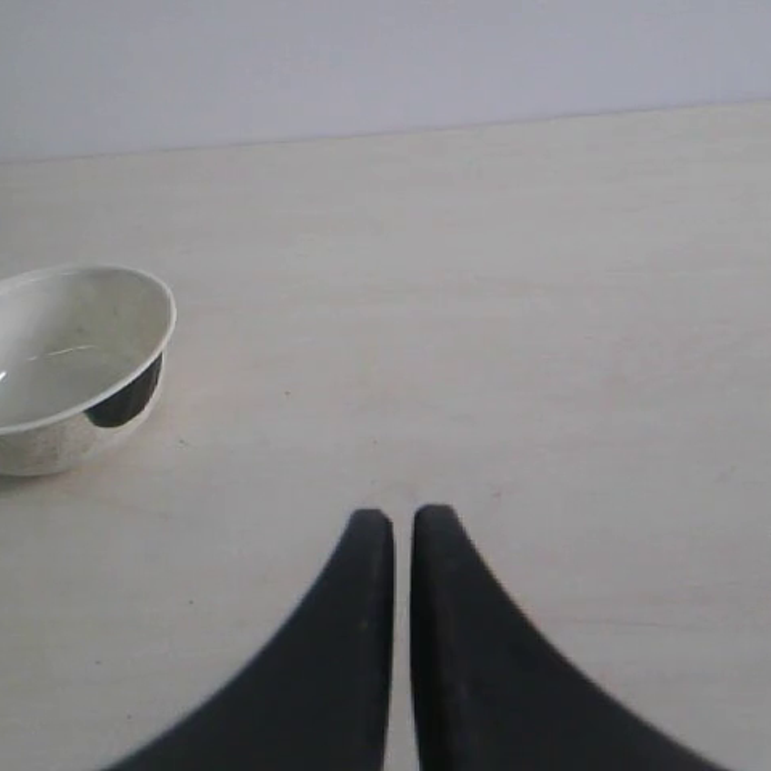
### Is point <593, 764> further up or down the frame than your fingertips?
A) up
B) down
B) down

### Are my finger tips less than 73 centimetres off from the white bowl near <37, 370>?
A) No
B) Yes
B) Yes

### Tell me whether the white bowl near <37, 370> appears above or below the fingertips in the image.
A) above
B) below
A) above

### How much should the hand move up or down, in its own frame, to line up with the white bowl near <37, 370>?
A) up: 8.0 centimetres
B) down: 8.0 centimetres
B) down: 8.0 centimetres

